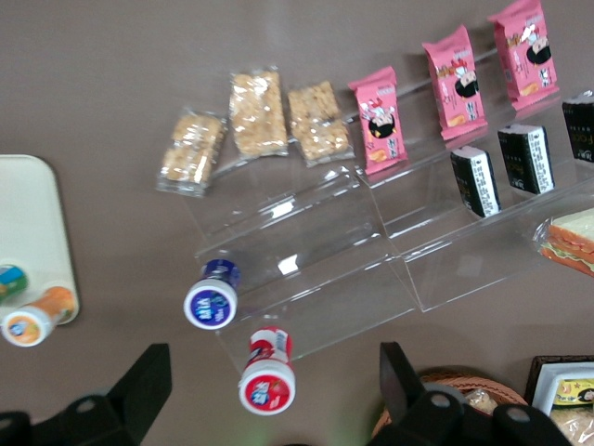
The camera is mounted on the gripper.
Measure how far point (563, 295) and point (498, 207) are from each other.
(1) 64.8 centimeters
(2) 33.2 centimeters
2
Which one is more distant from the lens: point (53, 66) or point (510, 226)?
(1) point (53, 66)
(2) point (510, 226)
2
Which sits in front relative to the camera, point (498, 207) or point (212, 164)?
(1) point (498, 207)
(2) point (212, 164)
1
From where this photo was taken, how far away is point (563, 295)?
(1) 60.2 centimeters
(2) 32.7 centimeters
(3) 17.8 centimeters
1
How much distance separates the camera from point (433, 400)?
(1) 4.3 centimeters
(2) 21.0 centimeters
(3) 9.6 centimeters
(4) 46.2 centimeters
3
